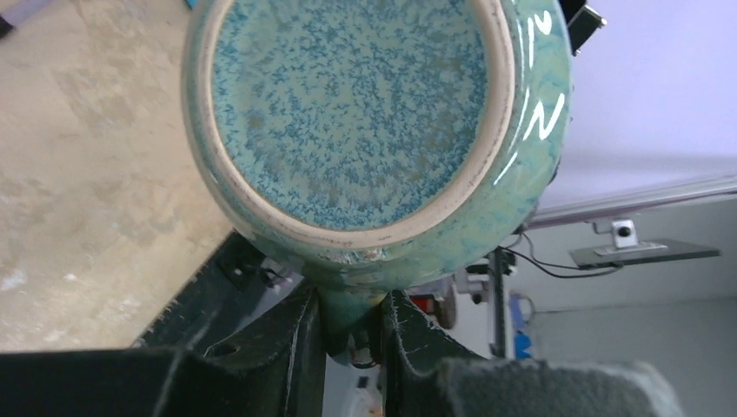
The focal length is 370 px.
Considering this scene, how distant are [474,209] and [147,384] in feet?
0.212

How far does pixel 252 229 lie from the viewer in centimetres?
8.6

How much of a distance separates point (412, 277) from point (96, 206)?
48.6 cm

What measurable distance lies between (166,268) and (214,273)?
0.077m

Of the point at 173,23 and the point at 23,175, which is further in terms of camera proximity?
the point at 173,23

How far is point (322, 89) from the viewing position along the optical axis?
8.0 centimetres

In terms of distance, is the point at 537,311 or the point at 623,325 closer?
the point at 623,325

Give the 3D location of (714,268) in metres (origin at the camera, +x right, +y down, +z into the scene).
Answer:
(2.129, 0.357, 2.308)

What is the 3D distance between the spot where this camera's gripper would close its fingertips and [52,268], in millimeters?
410

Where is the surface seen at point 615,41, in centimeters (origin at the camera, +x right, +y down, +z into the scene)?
(42.5, -30.0, 65.0)

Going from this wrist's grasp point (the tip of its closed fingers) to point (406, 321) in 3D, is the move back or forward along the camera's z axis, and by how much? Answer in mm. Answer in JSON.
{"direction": "back", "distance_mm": 59}

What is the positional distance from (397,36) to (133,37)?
0.597 meters

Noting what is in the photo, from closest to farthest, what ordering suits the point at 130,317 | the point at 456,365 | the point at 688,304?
the point at 456,365, the point at 130,317, the point at 688,304

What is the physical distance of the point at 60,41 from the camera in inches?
17.04

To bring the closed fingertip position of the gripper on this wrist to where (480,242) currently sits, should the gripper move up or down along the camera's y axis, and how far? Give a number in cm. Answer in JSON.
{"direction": "up", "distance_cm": 1.7}

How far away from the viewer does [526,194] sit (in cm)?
8.2

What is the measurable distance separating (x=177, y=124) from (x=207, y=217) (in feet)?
0.485

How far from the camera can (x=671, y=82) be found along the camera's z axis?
2.191ft

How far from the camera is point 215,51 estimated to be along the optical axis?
0.076 meters

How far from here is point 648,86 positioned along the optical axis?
0.676m

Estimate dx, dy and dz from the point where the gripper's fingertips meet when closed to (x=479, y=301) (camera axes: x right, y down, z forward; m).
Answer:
(0.267, 0.198, 0.771)

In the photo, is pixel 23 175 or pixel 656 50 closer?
pixel 23 175

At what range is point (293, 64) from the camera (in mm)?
80

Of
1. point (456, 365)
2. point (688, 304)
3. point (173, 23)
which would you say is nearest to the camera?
point (456, 365)

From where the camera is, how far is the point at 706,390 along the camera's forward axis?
2027mm

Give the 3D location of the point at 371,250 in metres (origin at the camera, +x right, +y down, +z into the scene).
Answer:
(-0.001, 0.009, 0.083)
